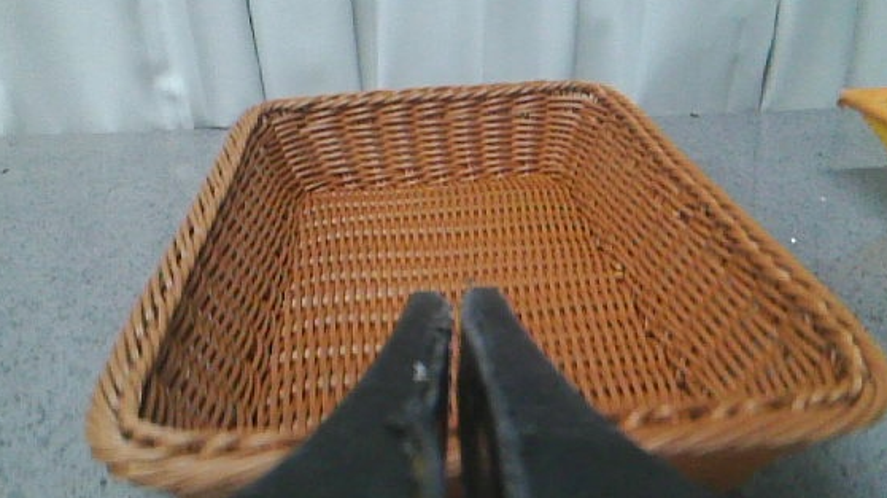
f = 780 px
The gripper's remaining advance to be level with the brown wicker basket near (766, 338) is 14.7 cm.
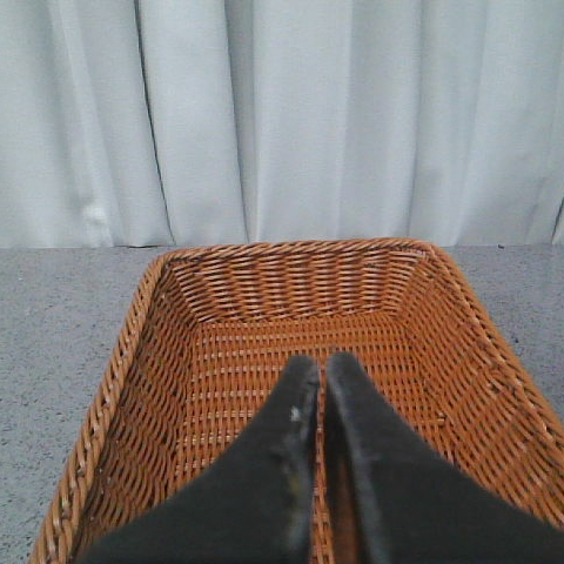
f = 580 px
The gripper's remaining advance to be level with the brown basket near (470, 341) is 23.7 cm.
